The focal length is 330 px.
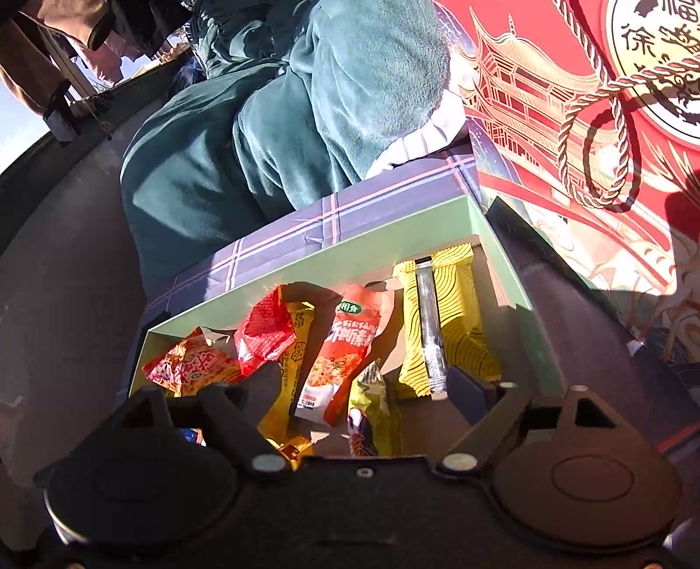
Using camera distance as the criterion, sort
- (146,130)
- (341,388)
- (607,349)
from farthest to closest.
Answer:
(146,130) > (341,388) > (607,349)

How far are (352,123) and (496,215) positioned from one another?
8.58 inches

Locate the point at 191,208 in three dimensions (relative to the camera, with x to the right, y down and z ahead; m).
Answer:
(-0.291, -0.133, 0.484)

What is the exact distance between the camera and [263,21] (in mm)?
759

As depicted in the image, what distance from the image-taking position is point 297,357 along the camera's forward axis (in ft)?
0.869

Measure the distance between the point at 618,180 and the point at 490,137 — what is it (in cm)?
10.7

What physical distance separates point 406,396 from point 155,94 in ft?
6.390

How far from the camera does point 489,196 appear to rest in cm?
25.7

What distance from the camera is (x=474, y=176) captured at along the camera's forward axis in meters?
0.326

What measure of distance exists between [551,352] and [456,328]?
0.245 feet

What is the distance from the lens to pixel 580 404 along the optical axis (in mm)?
73

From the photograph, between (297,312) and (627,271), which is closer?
(627,271)

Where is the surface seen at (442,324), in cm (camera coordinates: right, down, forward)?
(5.3, 2.5, 21.4)

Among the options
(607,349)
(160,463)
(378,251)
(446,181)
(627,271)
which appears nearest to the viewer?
(160,463)

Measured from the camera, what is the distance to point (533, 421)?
7.7cm

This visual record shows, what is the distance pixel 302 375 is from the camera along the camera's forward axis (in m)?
0.264

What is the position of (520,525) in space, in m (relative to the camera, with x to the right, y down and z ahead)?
(0.025, 0.038, 0.037)

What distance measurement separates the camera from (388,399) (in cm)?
20.4

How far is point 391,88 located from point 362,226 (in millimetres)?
153

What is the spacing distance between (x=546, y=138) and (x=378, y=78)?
195 millimetres

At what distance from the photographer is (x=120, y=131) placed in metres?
1.040

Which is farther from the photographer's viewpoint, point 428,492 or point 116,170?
point 116,170
